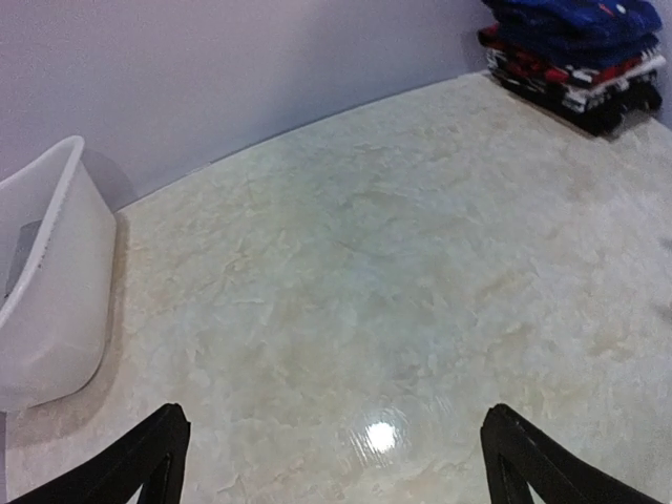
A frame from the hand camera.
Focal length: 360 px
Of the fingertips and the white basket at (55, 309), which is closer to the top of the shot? the white basket at (55, 309)
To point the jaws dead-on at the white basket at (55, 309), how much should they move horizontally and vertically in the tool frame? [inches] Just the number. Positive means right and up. -10.0, -2.8
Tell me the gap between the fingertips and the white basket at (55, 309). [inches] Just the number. 11.9
